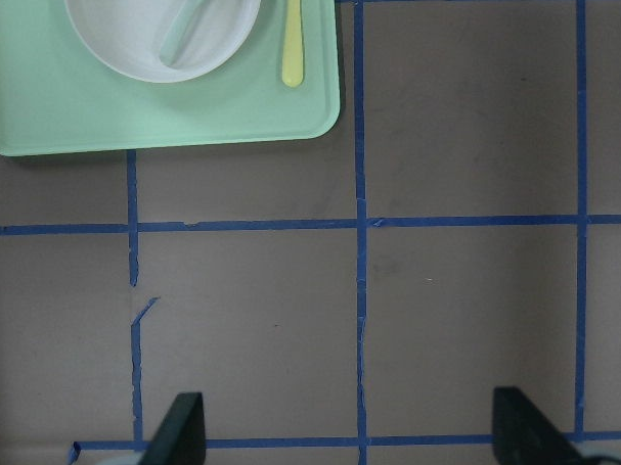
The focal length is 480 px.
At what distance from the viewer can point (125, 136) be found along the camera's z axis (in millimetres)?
493

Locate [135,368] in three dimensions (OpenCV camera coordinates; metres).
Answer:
(-0.188, 0.147, 0.512)

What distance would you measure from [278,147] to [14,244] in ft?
0.975

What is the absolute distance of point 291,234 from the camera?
504 mm

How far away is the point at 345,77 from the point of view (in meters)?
0.493

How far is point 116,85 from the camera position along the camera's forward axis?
490 millimetres

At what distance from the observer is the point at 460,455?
52.2 centimetres

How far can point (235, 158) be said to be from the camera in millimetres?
498

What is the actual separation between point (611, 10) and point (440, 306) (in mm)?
357

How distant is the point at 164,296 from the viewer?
507 millimetres

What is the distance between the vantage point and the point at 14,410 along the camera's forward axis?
0.513m

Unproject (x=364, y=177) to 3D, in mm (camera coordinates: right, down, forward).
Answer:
(57, -58, 501)

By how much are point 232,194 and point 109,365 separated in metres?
0.227

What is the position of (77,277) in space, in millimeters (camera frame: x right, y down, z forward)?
(-248, 48, 503)

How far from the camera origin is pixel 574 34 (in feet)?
1.617

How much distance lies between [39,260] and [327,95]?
350 millimetres

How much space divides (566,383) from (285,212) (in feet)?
1.174
